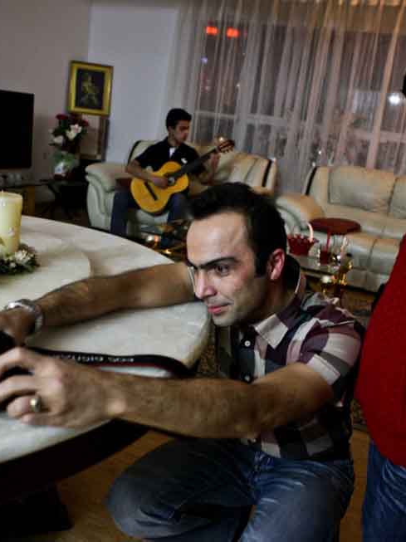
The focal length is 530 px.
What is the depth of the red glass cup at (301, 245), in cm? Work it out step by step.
Opposite edges: (287, 240), (314, 240)
Actual span ≈ 16.5 cm
Apparent span = 314 − 287 = 27 px
Distance from the camera = focal length × actual span ÷ apparent span = 530 × 16.5 ÷ 27 = 323.9 cm
